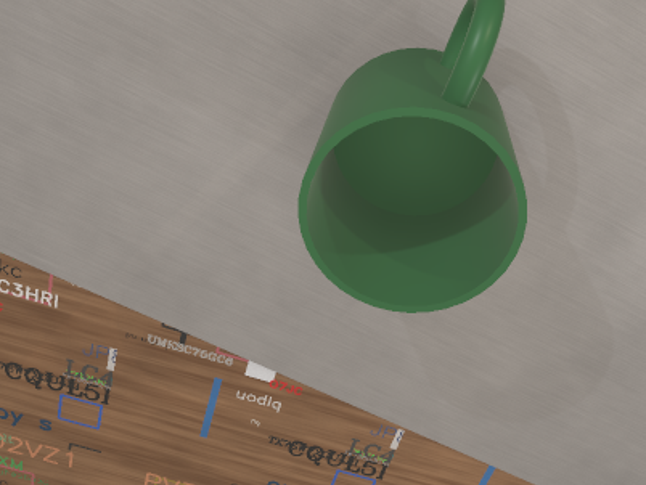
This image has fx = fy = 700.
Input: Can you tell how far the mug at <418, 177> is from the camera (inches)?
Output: 12.3 in
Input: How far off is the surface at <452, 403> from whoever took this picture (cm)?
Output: 37.9 cm
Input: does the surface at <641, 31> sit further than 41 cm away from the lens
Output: No
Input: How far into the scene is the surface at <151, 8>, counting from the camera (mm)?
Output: 298 mm
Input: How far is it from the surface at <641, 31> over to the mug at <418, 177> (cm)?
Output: 11.0 cm
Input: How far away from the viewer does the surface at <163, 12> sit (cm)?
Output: 29.8 cm
